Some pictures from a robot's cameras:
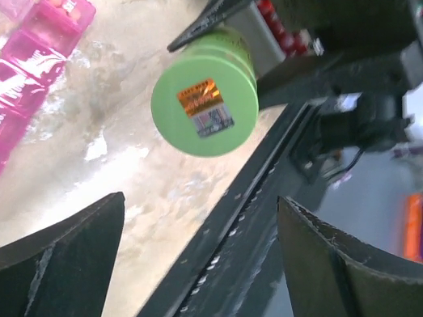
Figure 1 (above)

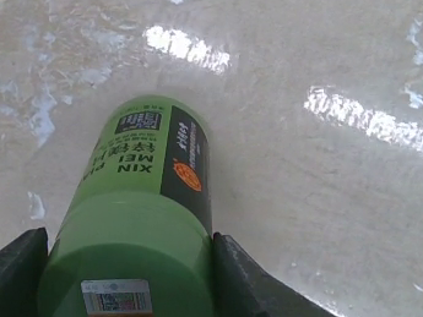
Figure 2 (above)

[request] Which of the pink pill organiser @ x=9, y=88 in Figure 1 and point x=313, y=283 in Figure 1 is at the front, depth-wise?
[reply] Point x=313, y=283 in Figure 1.
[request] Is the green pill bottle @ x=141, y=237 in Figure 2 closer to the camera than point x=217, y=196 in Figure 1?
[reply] Yes.
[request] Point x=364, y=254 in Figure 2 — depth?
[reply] 0.225m.
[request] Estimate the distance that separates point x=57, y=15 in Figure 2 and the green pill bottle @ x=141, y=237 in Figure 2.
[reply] 0.154m.
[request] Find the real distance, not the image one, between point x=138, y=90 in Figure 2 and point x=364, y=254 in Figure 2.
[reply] 0.129m.
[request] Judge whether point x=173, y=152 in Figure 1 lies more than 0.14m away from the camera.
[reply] Yes.
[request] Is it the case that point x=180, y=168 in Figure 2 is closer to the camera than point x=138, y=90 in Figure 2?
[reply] Yes.
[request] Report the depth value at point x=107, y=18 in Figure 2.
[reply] 0.226m.
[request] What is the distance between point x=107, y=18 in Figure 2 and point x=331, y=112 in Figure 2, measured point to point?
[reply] 0.114m.
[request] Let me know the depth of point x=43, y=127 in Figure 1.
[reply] 0.256m.
